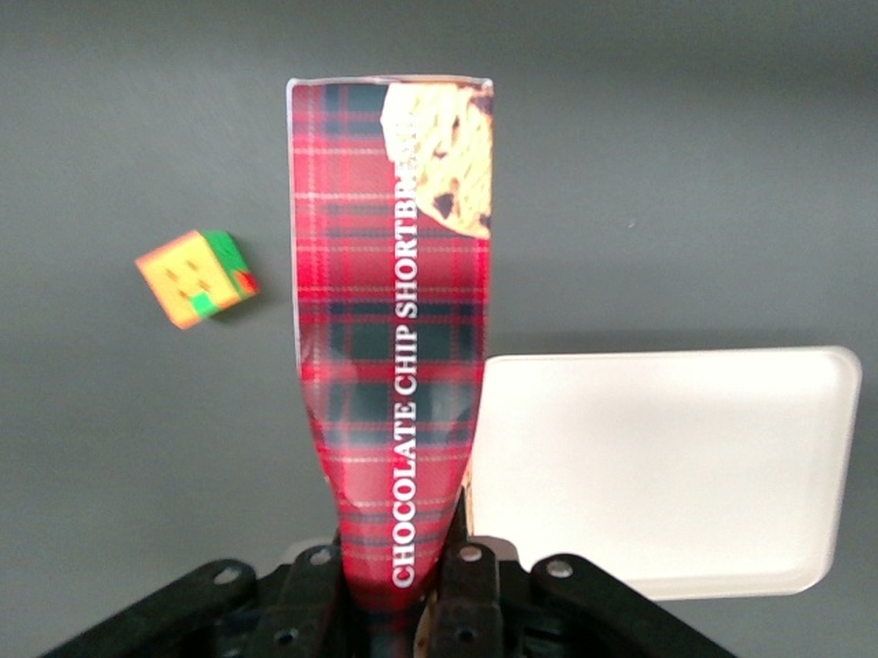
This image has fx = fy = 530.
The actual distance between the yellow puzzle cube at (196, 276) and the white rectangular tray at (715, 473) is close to five hundred eighteen millimetres.
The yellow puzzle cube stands fifty-two millimetres high.
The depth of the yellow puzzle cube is four hundred nineteen millimetres.
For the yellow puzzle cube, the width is seventy-four millimetres.
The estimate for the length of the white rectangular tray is three hundred eighty-two millimetres.
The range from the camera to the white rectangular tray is five hundred thirty-four millimetres.
